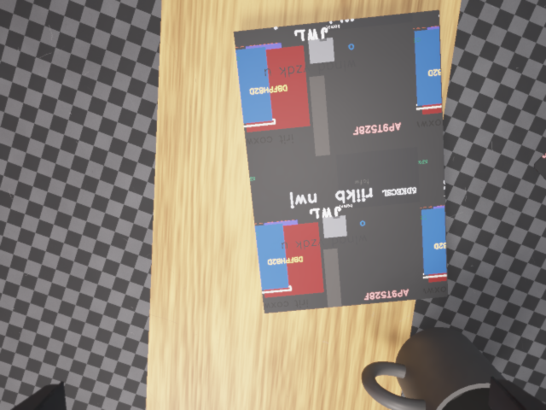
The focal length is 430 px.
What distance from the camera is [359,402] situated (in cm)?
34.8

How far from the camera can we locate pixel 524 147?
0.312m

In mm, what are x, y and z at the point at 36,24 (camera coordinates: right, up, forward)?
(-165, 126, 298)

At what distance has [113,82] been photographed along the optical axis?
11.99 inches

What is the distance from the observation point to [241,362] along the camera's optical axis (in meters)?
0.342

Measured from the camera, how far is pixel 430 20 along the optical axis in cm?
28.4

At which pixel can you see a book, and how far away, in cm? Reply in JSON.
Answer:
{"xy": [345, 160], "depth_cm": 30.1}

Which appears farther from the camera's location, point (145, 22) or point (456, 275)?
point (456, 275)

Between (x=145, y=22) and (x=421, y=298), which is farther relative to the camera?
(x=421, y=298)

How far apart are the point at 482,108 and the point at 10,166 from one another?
34.8 cm

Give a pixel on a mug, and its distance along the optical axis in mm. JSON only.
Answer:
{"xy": [434, 373], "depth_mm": 287}

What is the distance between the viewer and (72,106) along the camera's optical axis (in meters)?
0.307

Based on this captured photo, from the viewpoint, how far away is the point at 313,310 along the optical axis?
334 millimetres

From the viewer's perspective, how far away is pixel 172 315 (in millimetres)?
335

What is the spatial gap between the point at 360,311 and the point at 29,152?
10.89 inches

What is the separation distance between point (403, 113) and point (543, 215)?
0.136m

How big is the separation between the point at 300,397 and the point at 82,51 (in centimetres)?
31.1

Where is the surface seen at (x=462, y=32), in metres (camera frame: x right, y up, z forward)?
(0.133, 0.121, 0.298)
